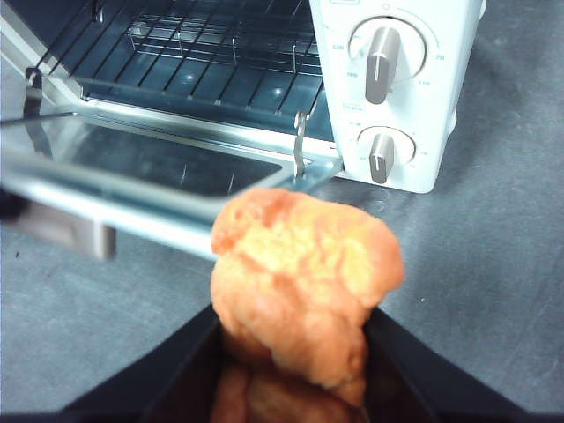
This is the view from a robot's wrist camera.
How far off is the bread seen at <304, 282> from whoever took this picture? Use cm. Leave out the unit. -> 8.7
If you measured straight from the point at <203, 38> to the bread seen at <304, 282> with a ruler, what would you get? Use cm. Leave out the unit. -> 40.9
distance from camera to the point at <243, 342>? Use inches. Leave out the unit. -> 3.6
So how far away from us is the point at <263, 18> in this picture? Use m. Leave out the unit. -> 0.420
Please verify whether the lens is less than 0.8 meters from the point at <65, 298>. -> yes
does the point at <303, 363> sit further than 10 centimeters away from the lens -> no
